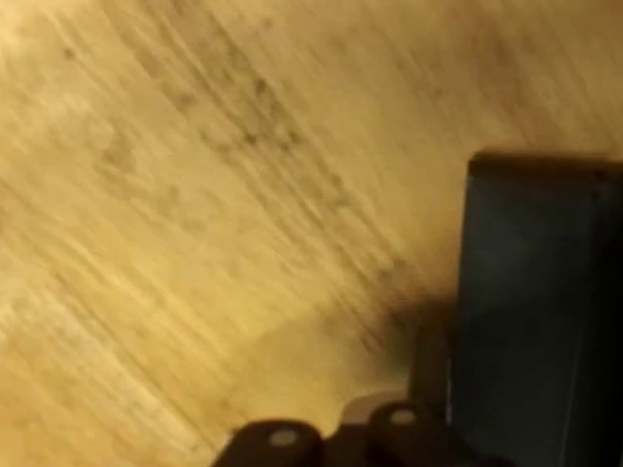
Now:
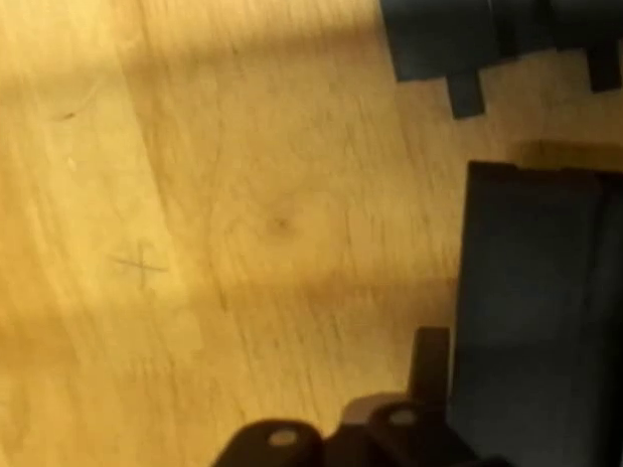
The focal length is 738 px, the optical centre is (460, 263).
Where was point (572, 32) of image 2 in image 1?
out of view
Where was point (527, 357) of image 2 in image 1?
moved
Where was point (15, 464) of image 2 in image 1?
out of view
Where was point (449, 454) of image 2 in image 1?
on the gripper
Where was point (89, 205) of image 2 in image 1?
out of view
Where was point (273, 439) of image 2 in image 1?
on the gripper
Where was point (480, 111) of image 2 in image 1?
out of view
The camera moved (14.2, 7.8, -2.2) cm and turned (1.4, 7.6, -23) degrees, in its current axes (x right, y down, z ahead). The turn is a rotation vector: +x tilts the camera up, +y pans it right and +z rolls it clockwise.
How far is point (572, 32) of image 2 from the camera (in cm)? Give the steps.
In image 1: out of view, so can't triangulate
Depth ≈ 17.4 cm
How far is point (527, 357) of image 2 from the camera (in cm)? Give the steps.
In image 1: it moved, so can't triangulate
Depth ≈ 14.1 cm
